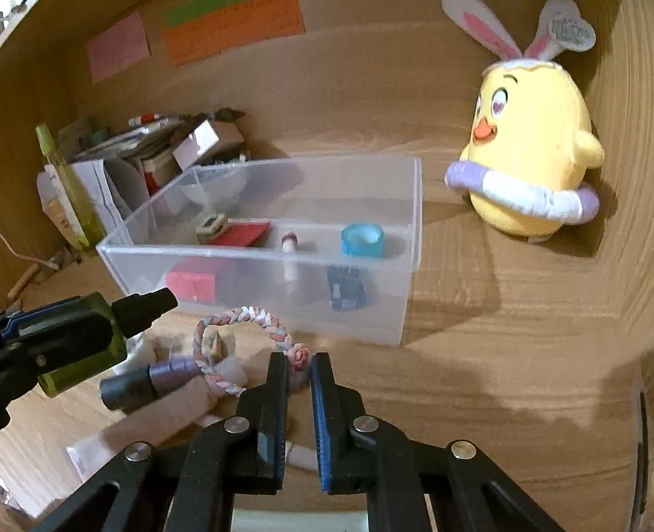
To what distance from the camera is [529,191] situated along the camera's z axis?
20.3 cm

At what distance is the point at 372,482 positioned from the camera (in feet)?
0.20

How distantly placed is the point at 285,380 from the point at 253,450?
1.25 inches

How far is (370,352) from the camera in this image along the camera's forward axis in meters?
0.21

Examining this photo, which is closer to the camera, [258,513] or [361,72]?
[258,513]

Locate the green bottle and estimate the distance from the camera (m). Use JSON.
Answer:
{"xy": [90, 367], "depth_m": 0.113}

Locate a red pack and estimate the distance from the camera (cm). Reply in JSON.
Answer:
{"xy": [244, 235], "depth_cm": 32.4}

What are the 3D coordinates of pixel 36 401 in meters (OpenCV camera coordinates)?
(-0.272, 0.125, 0.181)

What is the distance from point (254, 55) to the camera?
34.1 cm

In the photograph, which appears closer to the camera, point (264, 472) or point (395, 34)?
point (264, 472)

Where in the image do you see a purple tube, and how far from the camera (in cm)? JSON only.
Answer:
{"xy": [147, 383], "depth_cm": 17.6}

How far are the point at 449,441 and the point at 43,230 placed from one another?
638 mm

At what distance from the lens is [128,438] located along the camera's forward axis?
14.9 centimetres

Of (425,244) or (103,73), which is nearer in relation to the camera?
(425,244)

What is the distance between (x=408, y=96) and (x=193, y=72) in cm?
29.8

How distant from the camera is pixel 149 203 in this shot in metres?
0.28

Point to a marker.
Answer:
(289,248)

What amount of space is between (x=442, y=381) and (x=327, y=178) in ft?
0.71

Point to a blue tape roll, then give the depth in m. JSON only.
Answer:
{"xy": [362, 240], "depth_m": 0.287}

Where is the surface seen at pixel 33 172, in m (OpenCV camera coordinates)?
(-0.501, -0.177, 0.353)

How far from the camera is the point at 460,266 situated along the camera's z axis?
26.3cm

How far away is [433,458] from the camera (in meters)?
0.07

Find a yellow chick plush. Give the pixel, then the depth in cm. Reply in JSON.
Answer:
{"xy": [531, 150], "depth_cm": 20.7}
